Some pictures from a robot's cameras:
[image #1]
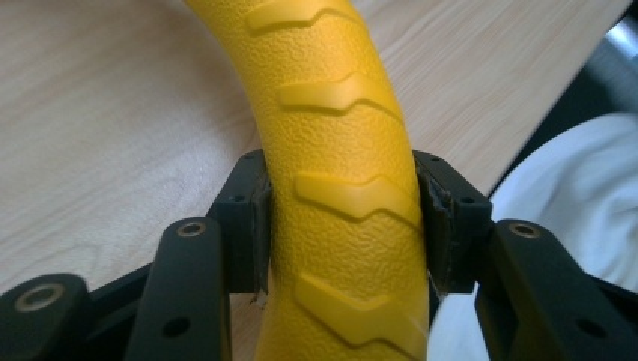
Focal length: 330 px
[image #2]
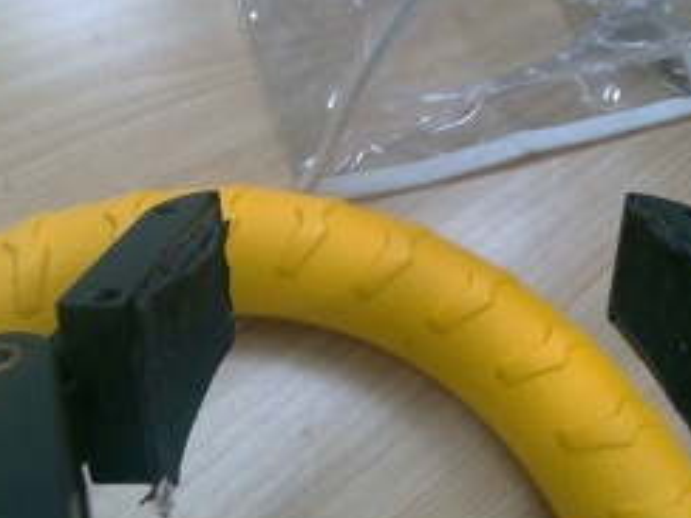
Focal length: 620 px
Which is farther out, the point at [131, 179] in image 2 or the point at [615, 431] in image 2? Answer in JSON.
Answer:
{"estimate": "point at [131, 179] in image 2"}
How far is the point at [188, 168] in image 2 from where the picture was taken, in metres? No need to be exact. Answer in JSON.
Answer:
{"estimate_m": 0.24}
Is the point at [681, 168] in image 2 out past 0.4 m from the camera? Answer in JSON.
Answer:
{"estimate": false}
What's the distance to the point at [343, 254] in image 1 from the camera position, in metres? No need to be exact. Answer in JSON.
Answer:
{"estimate_m": 0.08}
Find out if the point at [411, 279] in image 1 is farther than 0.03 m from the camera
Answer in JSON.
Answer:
{"estimate": true}
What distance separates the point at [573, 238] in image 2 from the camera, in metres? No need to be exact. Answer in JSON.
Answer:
{"estimate_m": 0.24}
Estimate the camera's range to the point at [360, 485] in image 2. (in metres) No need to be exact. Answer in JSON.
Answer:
{"estimate_m": 0.19}
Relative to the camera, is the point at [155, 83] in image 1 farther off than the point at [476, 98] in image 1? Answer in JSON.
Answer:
{"estimate": false}
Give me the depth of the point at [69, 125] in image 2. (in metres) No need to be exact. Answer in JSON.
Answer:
{"estimate_m": 0.24}
